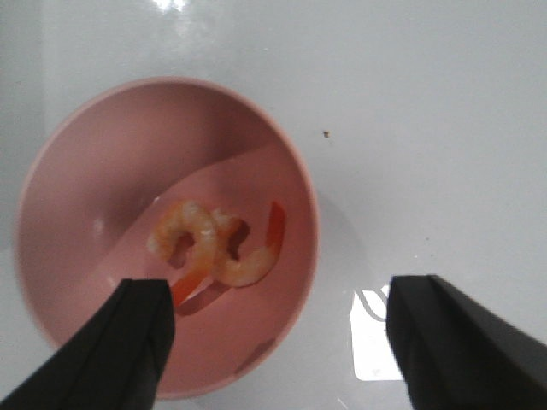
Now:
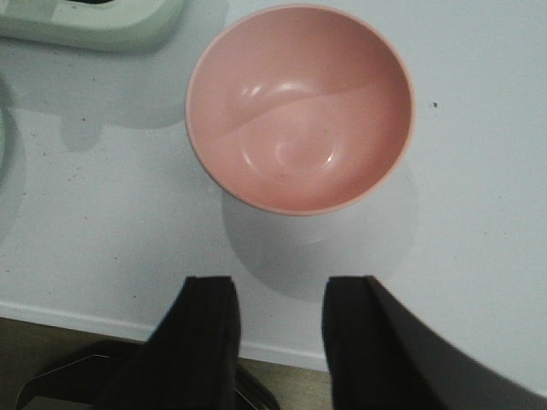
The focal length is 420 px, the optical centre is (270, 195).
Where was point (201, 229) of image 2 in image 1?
hidden
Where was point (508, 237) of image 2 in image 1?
hidden
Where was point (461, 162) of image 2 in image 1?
[372, 203]
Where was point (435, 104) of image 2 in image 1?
[326, 133]
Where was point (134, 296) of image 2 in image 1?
out of view
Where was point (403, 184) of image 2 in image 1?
hidden
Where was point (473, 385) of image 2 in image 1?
on the gripper
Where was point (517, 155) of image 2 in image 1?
[441, 174]
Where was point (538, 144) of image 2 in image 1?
[467, 153]
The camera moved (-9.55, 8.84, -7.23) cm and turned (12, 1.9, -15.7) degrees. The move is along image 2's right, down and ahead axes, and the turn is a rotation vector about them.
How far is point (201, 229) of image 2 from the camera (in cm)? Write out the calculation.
Same point in image 1: hidden, so can't triangulate
Depth by eye ~ 29.0 cm
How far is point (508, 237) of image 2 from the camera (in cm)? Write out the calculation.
Same point in image 1: hidden, so can't triangulate
Depth by eye ~ 28.3 cm
